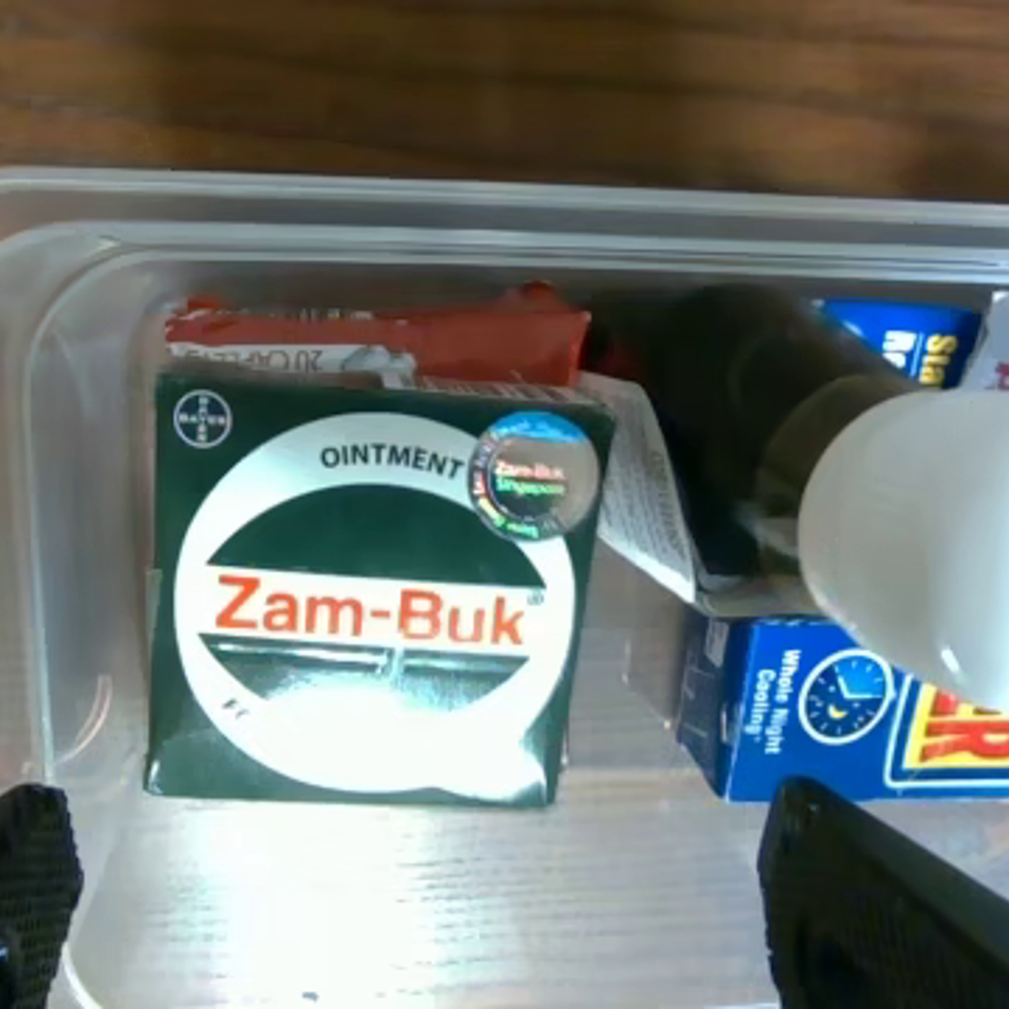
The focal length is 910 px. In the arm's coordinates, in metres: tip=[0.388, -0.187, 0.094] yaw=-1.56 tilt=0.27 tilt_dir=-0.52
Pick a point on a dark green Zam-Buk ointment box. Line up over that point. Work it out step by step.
Dark green Zam-Buk ointment box: at (374, 514)
Spot straight below the gripper: (356, 688)
Error right in the picture ≈ 0.002 m
Error up in the picture ≈ 0.025 m
Picture right, in the arm's axes = (cos(yaw), sin(yaw)) = (cos(-1.56), sin(-1.56)) = (0.011, -1.000)
Picture up, in the arm's axes = (-sin(yaw), cos(yaw)) = (1.000, 0.011)
Move = error right × picture right + error up × picture up = 0.002 × (0.011, -1.000) + 0.025 × (1.000, 0.011) = (0.025, -0.002) m
Target = tip + move = (0.388, -0.187) + (0.025, -0.002) = (0.413, -0.189) m
Distance to move = √(0.025² + (-0.002)²) = 0.025 m
Already lined up (within 0.02 m)? 0.025 ≥ 0.02, so no
